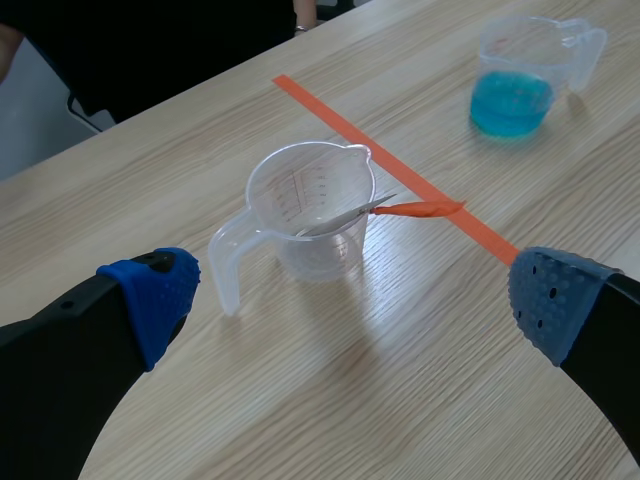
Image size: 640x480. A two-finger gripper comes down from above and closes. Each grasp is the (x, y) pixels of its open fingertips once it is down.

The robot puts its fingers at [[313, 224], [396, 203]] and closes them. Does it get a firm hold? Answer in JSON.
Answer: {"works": true}

